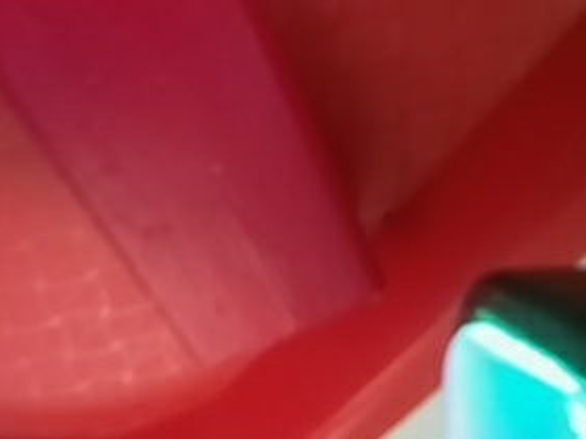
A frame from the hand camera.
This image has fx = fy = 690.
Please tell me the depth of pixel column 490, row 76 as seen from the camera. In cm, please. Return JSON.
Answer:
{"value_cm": 10.0}
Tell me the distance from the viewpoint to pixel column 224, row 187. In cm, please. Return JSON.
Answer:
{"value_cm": 8.3}
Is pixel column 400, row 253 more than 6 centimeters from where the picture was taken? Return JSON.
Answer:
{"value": true}
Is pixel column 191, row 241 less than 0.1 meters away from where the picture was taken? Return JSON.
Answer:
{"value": true}
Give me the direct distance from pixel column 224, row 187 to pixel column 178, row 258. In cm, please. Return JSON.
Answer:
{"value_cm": 1.1}
